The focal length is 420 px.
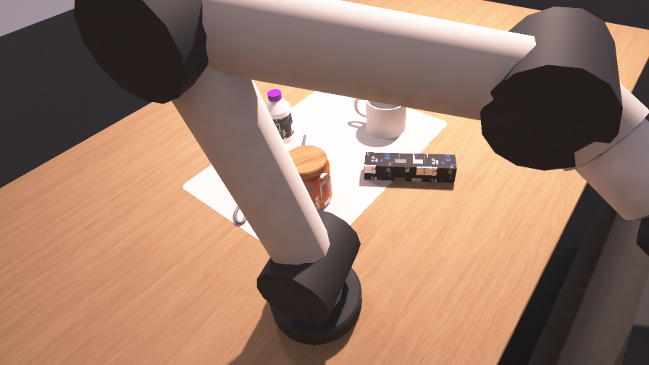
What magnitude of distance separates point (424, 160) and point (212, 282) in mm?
457

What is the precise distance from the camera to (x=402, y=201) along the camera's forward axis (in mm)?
798

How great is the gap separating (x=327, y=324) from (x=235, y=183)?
0.266 m

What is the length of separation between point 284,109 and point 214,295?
0.417m

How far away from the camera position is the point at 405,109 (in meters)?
0.909

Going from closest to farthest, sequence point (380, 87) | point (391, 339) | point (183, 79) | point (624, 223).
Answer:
point (183, 79)
point (380, 87)
point (391, 339)
point (624, 223)

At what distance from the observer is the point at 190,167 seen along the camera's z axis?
36.26 inches

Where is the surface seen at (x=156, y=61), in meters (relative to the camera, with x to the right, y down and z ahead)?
(-0.140, -0.100, 0.345)

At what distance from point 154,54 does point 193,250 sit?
0.482 meters

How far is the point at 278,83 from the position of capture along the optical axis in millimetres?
389

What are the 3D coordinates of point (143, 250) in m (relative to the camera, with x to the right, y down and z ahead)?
(-0.332, 0.124, 0.762)

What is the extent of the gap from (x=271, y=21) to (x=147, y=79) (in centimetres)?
12.1

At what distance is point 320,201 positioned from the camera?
780mm

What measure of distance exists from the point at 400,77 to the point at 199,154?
691mm

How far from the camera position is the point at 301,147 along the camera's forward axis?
780 millimetres

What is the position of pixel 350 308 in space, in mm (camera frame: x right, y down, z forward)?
(39, 185, 606)

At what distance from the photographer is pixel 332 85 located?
37.3 cm

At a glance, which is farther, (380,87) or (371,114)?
(371,114)

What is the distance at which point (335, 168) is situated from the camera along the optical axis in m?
0.881

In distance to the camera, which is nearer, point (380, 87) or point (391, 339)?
point (380, 87)

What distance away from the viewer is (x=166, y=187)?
2.884 ft

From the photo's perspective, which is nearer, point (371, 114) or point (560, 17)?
point (560, 17)

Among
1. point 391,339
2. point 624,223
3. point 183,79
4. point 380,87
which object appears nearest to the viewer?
point 183,79
